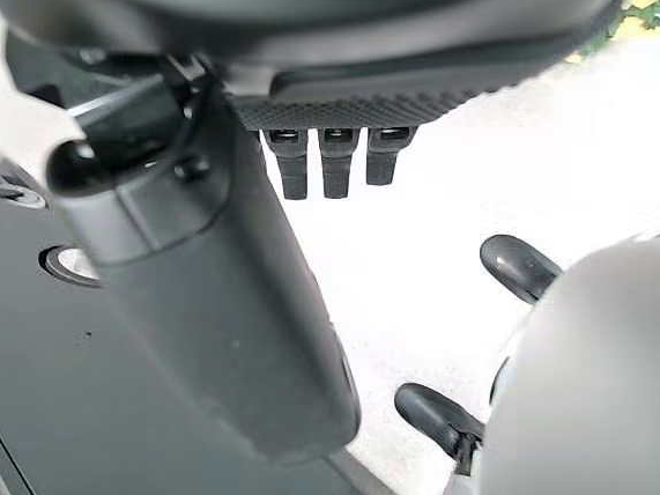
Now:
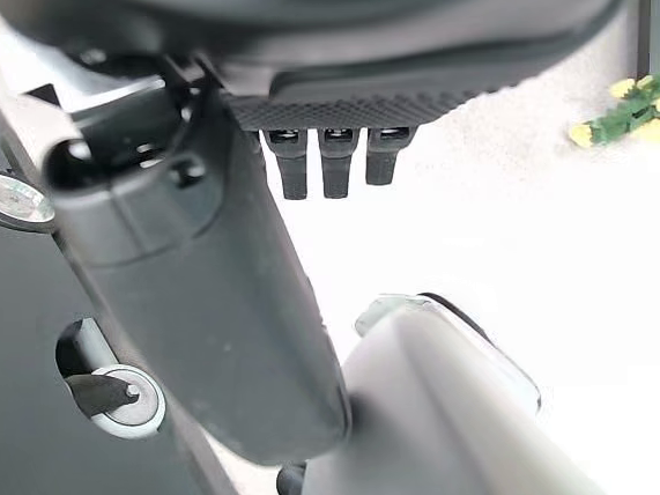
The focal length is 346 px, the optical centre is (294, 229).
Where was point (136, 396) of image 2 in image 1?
hidden
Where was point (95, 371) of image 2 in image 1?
hidden
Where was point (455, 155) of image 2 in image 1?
hidden
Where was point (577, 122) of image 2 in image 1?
hidden
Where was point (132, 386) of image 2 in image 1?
hidden
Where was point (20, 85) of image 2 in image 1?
on the gripper
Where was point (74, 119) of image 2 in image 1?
on the gripper
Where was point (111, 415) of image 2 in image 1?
hidden
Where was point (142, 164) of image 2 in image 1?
on the gripper
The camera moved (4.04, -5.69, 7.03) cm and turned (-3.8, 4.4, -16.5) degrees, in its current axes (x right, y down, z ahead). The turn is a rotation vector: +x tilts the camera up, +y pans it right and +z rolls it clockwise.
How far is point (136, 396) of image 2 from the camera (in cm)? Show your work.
Same point in image 1: hidden, so can't triangulate
Estimated depth: about 56.9 cm
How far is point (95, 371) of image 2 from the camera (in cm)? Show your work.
Same point in image 1: hidden, so can't triangulate
Estimated depth: about 55.2 cm
